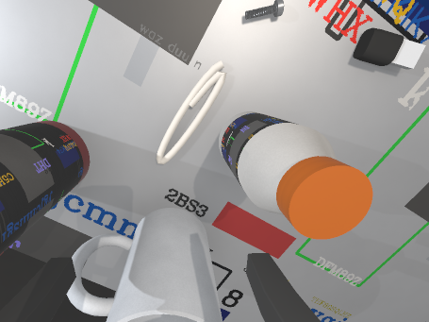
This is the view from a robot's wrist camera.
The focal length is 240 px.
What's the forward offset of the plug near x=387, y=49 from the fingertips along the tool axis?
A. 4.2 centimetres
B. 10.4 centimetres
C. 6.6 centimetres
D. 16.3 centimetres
B
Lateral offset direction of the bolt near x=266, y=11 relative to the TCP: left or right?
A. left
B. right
B
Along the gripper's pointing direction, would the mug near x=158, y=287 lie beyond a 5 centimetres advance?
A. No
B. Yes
A
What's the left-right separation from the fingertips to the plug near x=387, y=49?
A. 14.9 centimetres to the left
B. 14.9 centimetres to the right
B
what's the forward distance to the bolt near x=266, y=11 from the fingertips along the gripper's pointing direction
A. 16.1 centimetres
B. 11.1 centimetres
B
